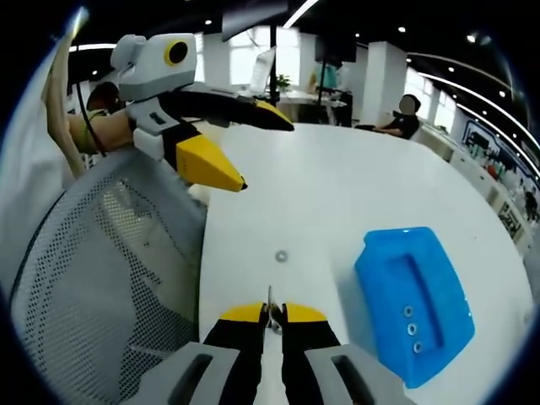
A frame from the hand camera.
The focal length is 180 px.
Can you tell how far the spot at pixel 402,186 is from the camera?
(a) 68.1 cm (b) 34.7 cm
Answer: b
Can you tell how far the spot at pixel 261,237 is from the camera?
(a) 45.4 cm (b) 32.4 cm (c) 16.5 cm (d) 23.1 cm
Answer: d
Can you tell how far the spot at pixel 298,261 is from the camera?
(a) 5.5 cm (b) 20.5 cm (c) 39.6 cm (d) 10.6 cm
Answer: b
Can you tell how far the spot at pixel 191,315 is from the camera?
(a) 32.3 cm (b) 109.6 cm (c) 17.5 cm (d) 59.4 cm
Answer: c
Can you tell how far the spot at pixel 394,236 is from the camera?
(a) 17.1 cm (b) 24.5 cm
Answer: a
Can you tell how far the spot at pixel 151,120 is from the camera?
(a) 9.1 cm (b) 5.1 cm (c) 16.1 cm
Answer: a
